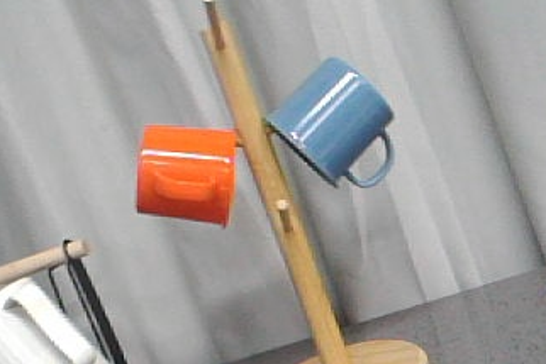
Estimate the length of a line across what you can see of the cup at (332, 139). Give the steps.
Physical size ≈ 7.1 cm
Endpoints: (308, 164), (379, 93)
Apparent size = √((379 - 308)² + (164 - 93)²) = 100 px
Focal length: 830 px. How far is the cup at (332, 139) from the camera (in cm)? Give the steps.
Distance from the camera = focal length · physical size / apparent size = 830 · 7.1 / 100 = 58.9 cm
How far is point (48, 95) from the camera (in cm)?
80.7
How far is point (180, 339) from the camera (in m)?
0.861
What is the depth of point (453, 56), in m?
0.757
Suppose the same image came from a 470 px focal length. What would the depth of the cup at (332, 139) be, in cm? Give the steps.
Distance from the camera = focal length · physical size / apparent size = 470 · 7.1 / 100 = 33.4 cm
